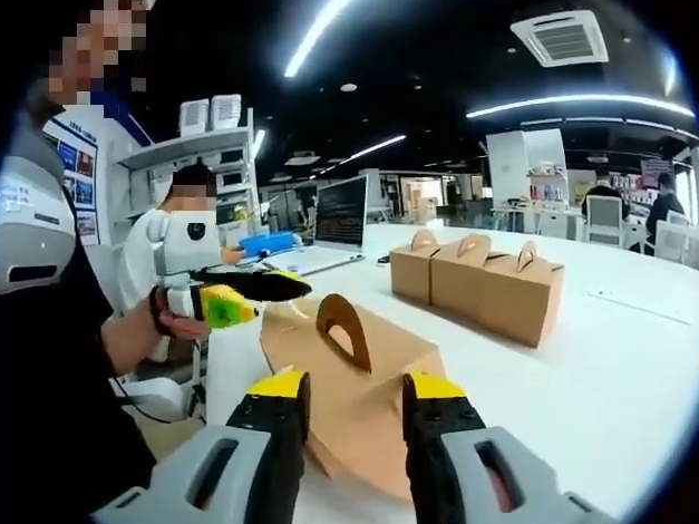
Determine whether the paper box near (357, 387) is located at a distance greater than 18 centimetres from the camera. No
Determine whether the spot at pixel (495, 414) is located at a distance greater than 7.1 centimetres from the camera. Yes
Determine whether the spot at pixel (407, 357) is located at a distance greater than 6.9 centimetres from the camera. Yes
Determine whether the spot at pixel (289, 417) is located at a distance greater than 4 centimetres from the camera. Yes
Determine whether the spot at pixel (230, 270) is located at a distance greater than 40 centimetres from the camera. No
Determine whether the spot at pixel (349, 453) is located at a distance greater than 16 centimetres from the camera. No
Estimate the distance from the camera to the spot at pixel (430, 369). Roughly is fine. 12 centimetres
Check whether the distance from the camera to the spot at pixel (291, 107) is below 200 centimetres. No
